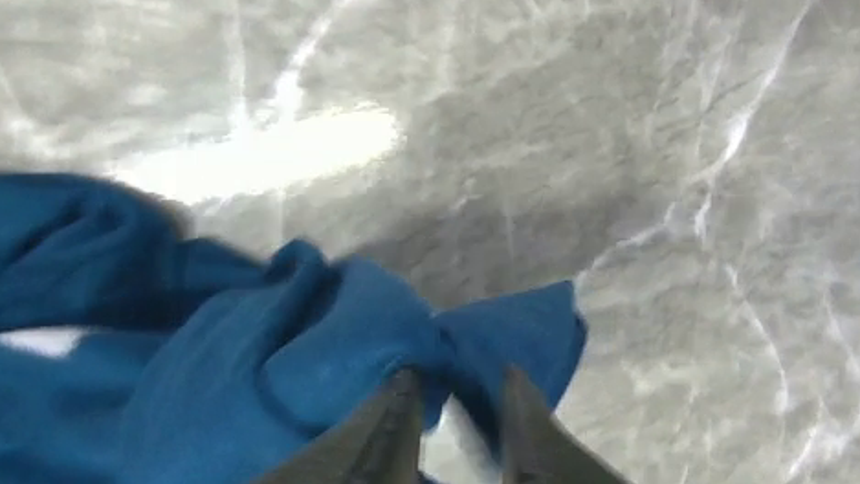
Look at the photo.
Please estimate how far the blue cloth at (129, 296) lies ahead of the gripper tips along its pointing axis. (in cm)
About 16 cm
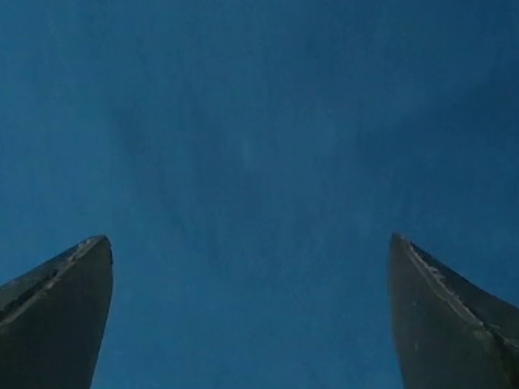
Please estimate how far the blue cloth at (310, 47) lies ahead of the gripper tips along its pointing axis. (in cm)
About 12 cm
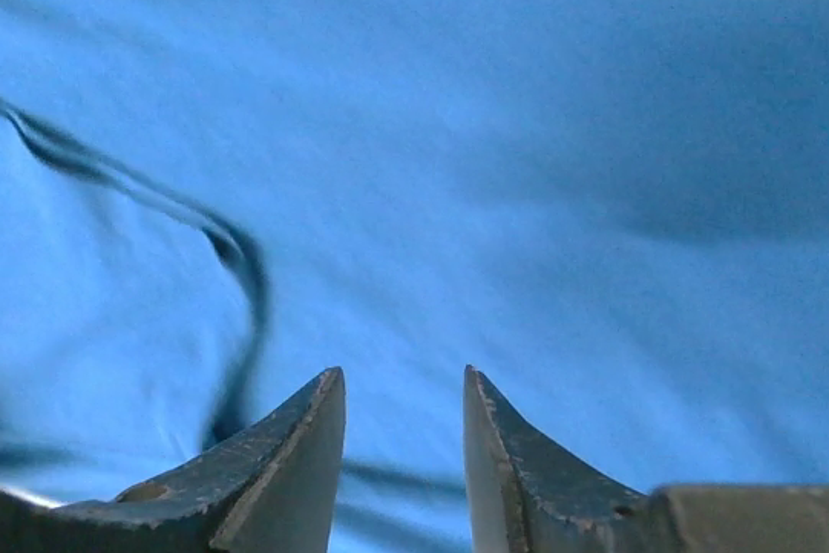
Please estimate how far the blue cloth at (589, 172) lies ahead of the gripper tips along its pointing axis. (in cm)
About 6 cm
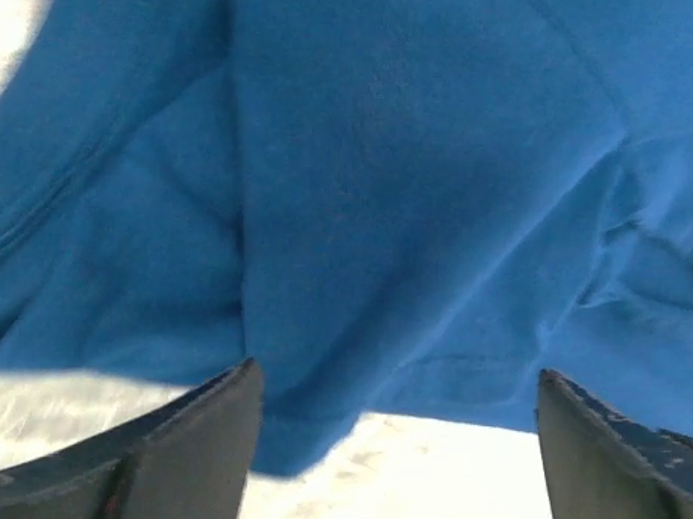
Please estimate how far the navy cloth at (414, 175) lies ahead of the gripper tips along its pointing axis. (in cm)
About 9 cm
